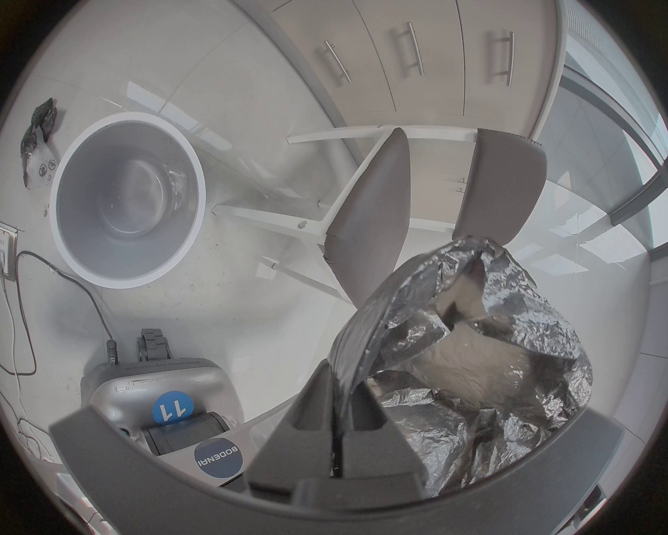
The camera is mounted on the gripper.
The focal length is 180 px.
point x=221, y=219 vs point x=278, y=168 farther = point x=278, y=168
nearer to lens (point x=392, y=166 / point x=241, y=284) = point x=392, y=166
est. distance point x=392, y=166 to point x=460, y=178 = 607 mm
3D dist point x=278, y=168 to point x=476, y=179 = 625 mm
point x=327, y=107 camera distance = 620 mm
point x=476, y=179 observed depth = 345 mm
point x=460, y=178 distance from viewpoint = 656 mm
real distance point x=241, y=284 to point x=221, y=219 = 248 mm
